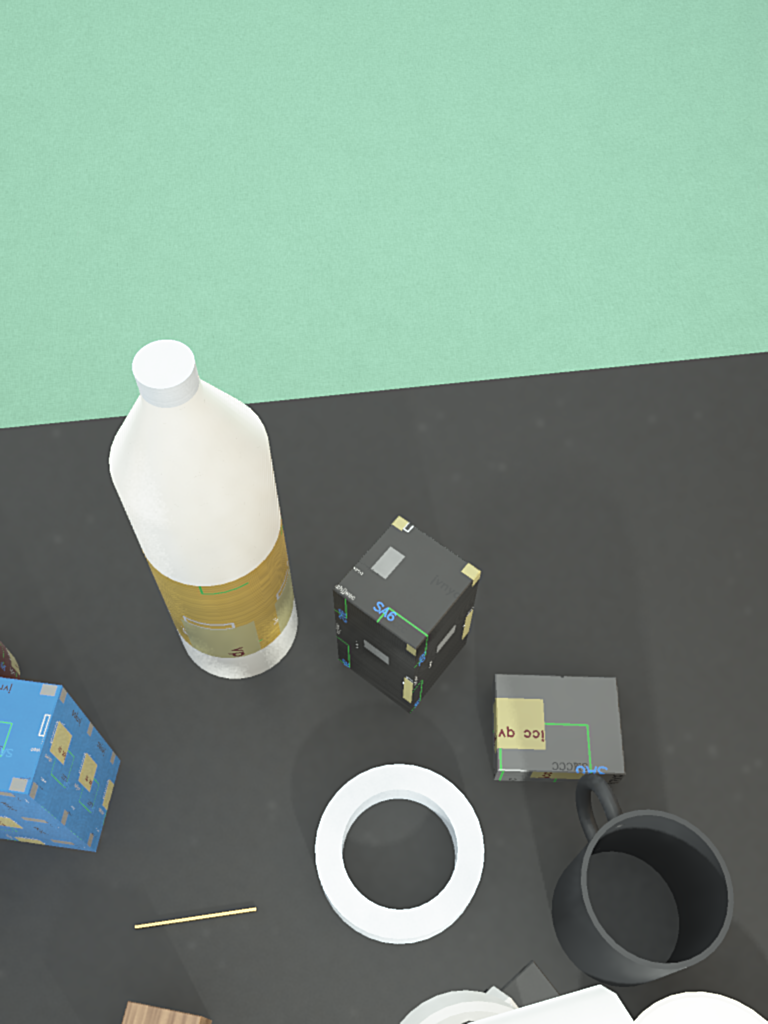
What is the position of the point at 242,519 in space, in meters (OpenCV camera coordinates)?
(-0.078, 0.004, 0.547)

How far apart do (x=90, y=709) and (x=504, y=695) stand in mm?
298

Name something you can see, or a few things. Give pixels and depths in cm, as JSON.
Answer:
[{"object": "box", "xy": [404, 612], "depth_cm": 62.2}]

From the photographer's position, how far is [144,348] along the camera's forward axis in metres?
0.485

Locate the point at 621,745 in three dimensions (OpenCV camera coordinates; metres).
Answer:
(0.163, 0.160, 0.678)

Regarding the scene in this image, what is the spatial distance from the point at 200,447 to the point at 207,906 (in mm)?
325

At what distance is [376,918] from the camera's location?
62.2 cm

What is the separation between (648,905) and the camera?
2.121ft

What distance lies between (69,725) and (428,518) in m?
0.330

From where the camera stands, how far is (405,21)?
2.215 meters

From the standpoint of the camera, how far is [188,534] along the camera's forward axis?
0.538 m

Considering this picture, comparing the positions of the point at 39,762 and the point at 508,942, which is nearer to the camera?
the point at 39,762

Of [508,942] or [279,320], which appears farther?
[279,320]

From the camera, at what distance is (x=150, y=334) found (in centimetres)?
175.4

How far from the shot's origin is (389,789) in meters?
0.663

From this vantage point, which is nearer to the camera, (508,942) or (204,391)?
(204,391)

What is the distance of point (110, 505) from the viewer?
0.800 m

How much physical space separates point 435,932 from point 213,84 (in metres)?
1.924
